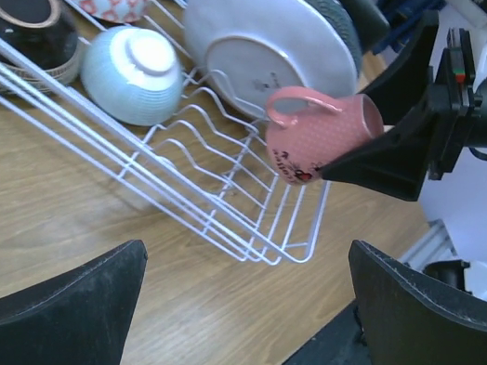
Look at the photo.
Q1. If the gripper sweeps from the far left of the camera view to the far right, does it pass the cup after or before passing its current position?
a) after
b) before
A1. a

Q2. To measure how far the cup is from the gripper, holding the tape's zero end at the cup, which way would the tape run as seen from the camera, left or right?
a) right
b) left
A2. b

